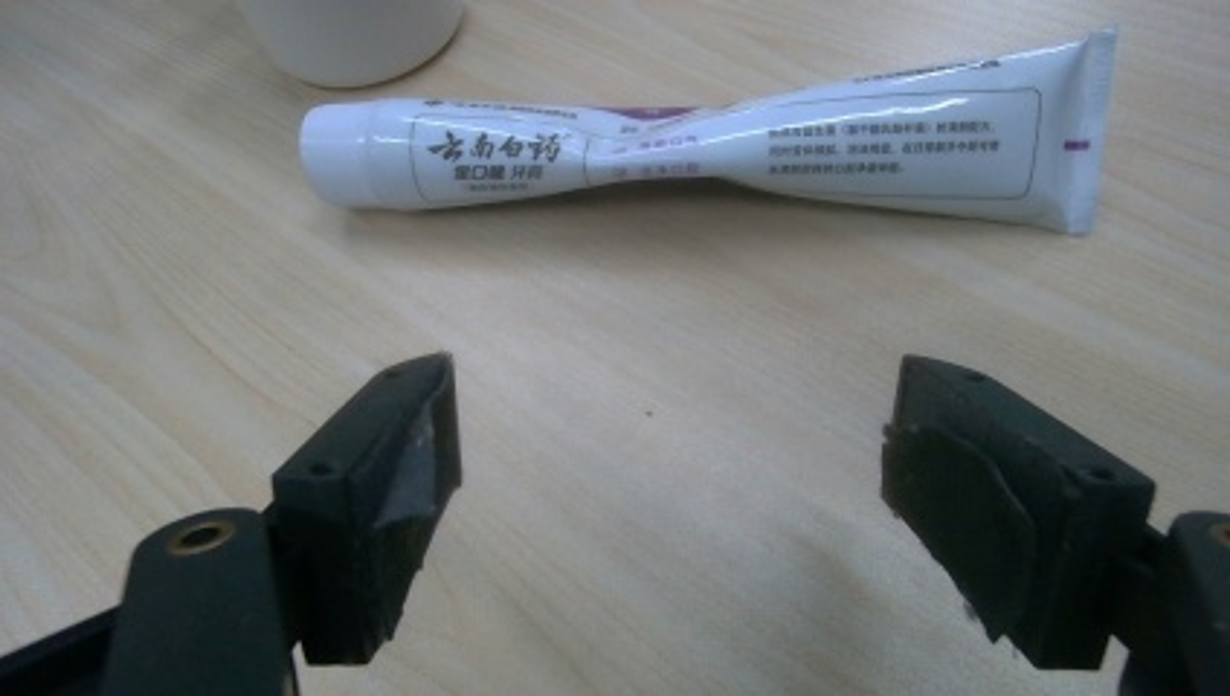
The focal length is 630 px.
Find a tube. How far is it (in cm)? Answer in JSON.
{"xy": [697, 143], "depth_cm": 14.7}
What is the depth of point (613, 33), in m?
0.215
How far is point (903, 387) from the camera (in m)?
0.093
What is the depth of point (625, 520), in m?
0.131
